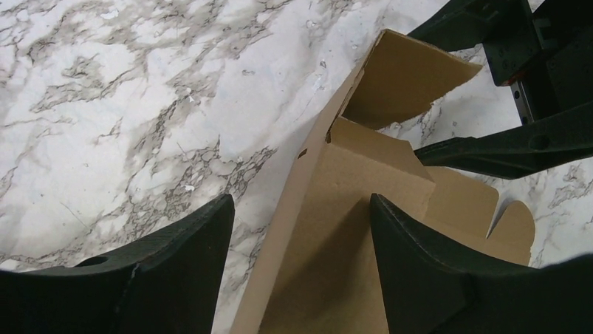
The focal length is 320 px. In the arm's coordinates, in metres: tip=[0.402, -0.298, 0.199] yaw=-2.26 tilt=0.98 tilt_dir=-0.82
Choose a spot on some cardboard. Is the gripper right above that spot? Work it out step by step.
Cardboard: at (312, 293)
Going straight down, the gripper lands at: (300, 200)
Offset right in the picture ≈ 0.005 m
Offset up in the picture ≈ -0.042 m
Picture right, in the arm's axes = (cos(yaw), sin(yaw)) = (cos(-2.26), sin(-2.26)) = (-0.636, -0.772)
Picture up, in the arm's axes = (-sin(yaw), cos(yaw)) = (0.772, -0.636)
Move = offset right × picture right + offset up × picture up = 0.005 × (-0.636, -0.772) + (-0.042) × (0.772, -0.636) = (-0.036, 0.023) m
Target = tip + move = (0.402, -0.298) + (-0.036, 0.023) = (0.366, -0.275) m
Length of the move = √((-0.036)² + 0.023²) = 0.043 m
Lined up (within 0.02 m)? 0.043 ≥ 0.02, so no
